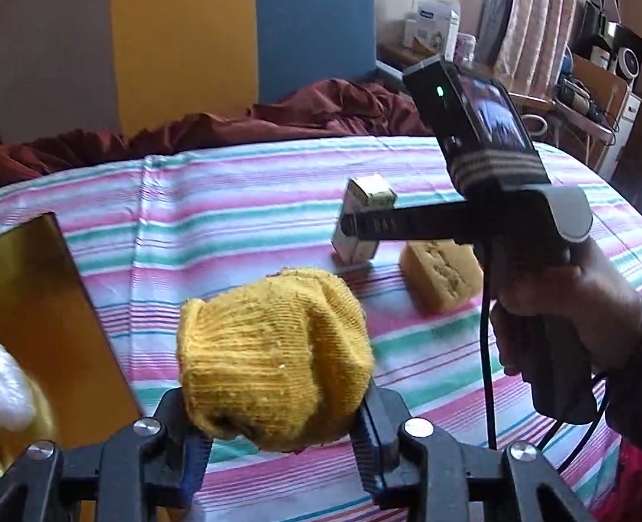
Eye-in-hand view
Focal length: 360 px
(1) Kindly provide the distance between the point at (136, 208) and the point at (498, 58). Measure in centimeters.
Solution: ~170cm
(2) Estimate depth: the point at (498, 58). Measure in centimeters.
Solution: ~137cm
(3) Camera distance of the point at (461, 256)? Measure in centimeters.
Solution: ~30cm
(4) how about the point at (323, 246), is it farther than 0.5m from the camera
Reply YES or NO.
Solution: NO
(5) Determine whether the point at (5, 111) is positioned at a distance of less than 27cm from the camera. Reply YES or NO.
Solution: NO
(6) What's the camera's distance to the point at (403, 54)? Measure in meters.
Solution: ~1.13m
